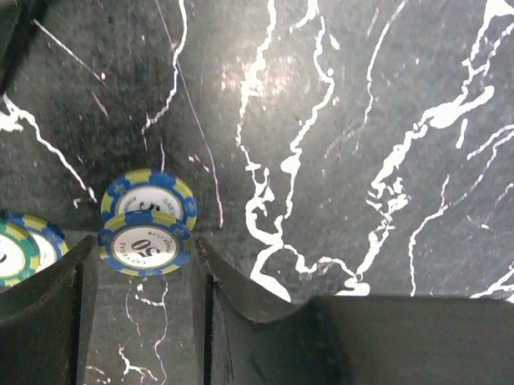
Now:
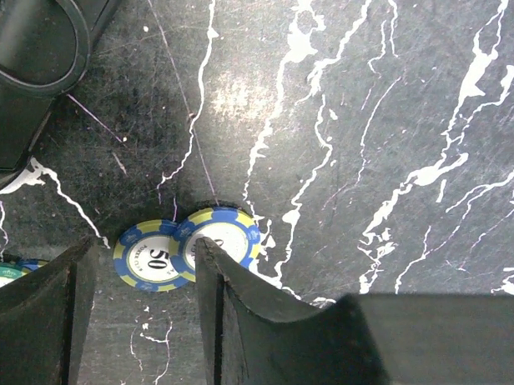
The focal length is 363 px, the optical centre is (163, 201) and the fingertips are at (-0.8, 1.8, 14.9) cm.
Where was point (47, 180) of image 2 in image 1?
[25, 125]
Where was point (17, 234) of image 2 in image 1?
[0, 186]
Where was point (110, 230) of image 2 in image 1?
[95, 181]
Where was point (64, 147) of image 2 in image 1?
[39, 86]
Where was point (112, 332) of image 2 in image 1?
[106, 293]
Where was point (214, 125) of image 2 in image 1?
[199, 57]
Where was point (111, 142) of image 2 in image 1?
[89, 80]
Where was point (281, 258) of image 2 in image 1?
[281, 213]
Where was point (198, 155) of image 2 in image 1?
[184, 93]
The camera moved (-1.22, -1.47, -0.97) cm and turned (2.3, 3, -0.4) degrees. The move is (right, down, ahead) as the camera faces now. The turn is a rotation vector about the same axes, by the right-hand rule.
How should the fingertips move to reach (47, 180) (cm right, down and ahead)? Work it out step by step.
In image 1: (25, 125)
Lens distortion: small
With the camera's turn undone = (25, 125) rotated by (-2.3, -3, 0.4) degrees = (4, 138)
Disparity in x = 4 - 47 = -43 px
Pixels from centre = 4 - 163 = -159 px
Depth = (focal length · move right - pixels from centre · move ahead) / disparity = (363 · (-1.22) - (-159) · (-0.97)) / (-43) = (-442.86 - 154.23) / (-43) = -597.09 / (-43) = 13.9 cm
Right of the camera = (x - centre x) · depth / focal length = (47 - 163) · 13.9 / 363 = -4.4 cm
Down from the camera = (y - centre y) · depth / focal length = (180 - 201) · 13.9 / 363 = -0.8 cm
Offset = (right, down, depth) - fingertips = (-4.4, -0.8, 13.9) - (-0.8, 1.8, 14.9) = (-3.6, -2.6, -1.0) cm
Would the fingertips close on that exact spot? no
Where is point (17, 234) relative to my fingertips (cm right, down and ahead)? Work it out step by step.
In image 1: (0, 186)
Lens distortion: small
With the camera's turn undone = (0, 186) rotated by (-2.3, -3, 0.4) degrees = (-23, 199)
Disparity in x = -23 - 17 = -40 px
Pixels from centre = -23 - 163 = -186 px
Depth = (focal length · move right - pixels from centre · move ahead) / disparity = (363 · (-1.22) - (-186) · (-0.97)) / (-40) = (-442.86 - 180.42) / (-40) = -623.28 / (-40) = 15.6 cm
Right of the camera = (x - centre x) · depth / focal length = (17 - 163) · 15.6 / 363 = -6.3 cm
Down from the camera = (y - centre y) · depth / focal length = (234 - 201) · 15.6 / 363 = 1.4 cm
Offset = (right, down, depth) - fingertips = (-6.3, 1.4, 15.6) - (-0.8, 1.8, 14.9) = (-5.5, -0.4, 0.7) cm
Would the fingertips close on that exact spot? no
